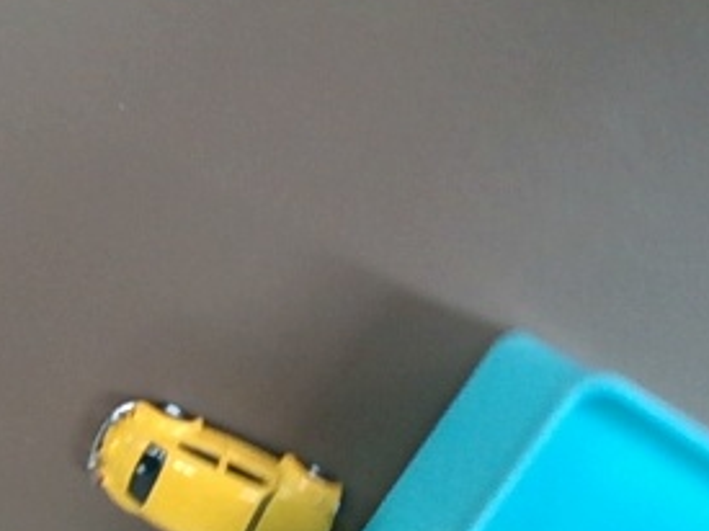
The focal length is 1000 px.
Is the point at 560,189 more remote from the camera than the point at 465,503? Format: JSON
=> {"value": true}
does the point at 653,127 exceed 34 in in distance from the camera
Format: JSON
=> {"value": false}
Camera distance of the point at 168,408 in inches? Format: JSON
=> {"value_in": 16.9}
